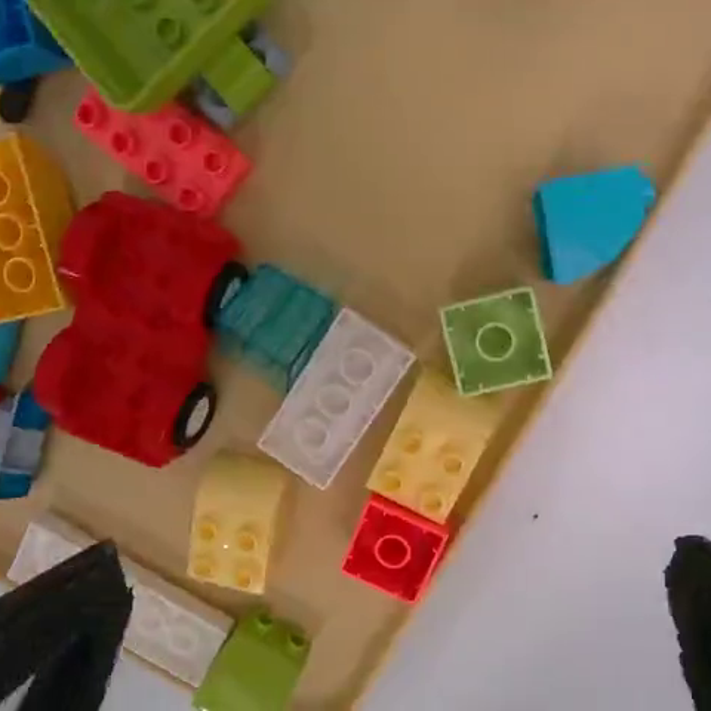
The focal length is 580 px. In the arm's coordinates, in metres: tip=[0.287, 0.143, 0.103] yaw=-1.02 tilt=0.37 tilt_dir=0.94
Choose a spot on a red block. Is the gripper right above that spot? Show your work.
Red block: pixel (399, 547)
Spot straight below the gripper: (445, 418)
Offset right in the image: about -0.017 m
Offset up in the image: about -0.048 m
Image right, in the arm's axes = (cos(yaw), sin(yaw)) = (cos(-1.02), sin(-1.02)) = (0.523, -0.852)
Image up, in the arm's axes = (-sin(yaw), cos(yaw)) = (0.852, 0.523)
Move = offset right * image right + offset up * image up = -0.017 * (0.523, -0.852) + (-0.048) * (0.852, 0.523) = (-0.050, -0.011) m
Target = tip + move = (0.287, 0.143) + (-0.050, -0.011) = (0.237, 0.132) m
Distance to move = sqrt((-0.050)^2 + (-0.011)^2) = 0.051 m
Lined up (within 0.02 m)? 0.051 >= 0.02, so no
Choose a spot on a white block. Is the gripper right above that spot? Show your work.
White block: pixel (359, 363)
Spot straight below the gripper: (445, 418)
Offset right in the image: about -0.033 m
Offset up in the image: about 0.019 m
Image right, in the arm's axes = (cos(yaw), sin(yaw)) = (cos(-1.02), sin(-1.02)) = (0.523, -0.852)
Image up, in the arm's axes = (-sin(yaw), cos(yaw)) = (0.852, 0.523)
Move = offset right * image right + offset up * image up = -0.033 * (0.523, -0.852) + 0.019 * (0.852, 0.523) = (-0.001, 0.038) m
Target = tip + move = (0.287, 0.143) + (-0.001, 0.038) = (0.286, 0.181) m
Distance to move = sqrt((-0.001)^2 + 0.038^2) = 0.038 m
Lined up (within 0.02 m)? 0.038 >= 0.02, so no
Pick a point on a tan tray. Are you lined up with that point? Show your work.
Tan tray: pixel (402, 148)
Spot straight below the gripper: (445, 418)
Offset right in the image: about -0.017 m
Offset up in the image: about 0.097 m
Image right, in the arm's axes = (cos(yaw), sin(yaw)) = (cos(-1.02), sin(-1.02)) = (0.523, -0.852)
Image up, in the arm's axes = (-sin(yaw), cos(yaw)) = (0.852, 0.523)
Move = offset right * image right + offset up * image up = -0.017 * (0.523, -0.852) + 0.097 * (0.852, 0.523) = (0.074, 0.065) m
Target = tip + move = (0.287, 0.143) + (0.074, 0.065) = (0.361, 0.208) m
Distance to move = sqrt(0.074^2 + 0.065^2) = 0.098 m
Lined up (within 0.02 m)? 0.098 >= 0.02, so no
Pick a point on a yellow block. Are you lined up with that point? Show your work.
Yellow block: pixel (9, 188)
Spot straight below the gripper: (445, 418)
Offset right in the image: about -0.161 m
Offset up in the image: about 0.085 m
Image right, in the arm's axes = (cos(yaw), sin(yaw)) = (cos(-1.02), sin(-1.02)) = (0.523, -0.852)
Image up, in the arm's axes = (-sin(yaw), cos(yaw)) = (0.852, 0.523)
Move = offset right * image right + offset up * image up = -0.161 * (0.523, -0.852) + 0.085 * (0.852, 0.523) = (-0.012, 0.182) m
Target = tip + move = (0.287, 0.143) + (-0.012, 0.182) = (0.275, 0.325) m
Distance to move = sqrt((-0.012)^2 + 0.182^2) = 0.182 m
Lined up (within 0.02 m)? 0.182 >= 0.02, so no
